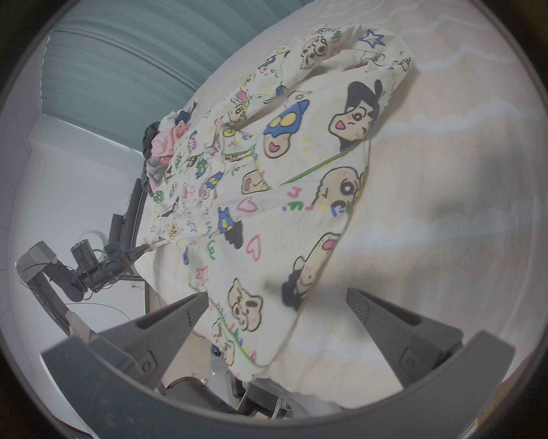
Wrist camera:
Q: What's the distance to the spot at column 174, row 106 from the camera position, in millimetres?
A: About 1247 mm
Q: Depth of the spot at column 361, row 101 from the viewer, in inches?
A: About 2.9 in
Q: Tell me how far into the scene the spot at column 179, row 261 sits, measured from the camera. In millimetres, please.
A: About 238 mm
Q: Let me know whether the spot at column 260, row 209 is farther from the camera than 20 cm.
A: No
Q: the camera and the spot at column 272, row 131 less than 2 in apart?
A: No
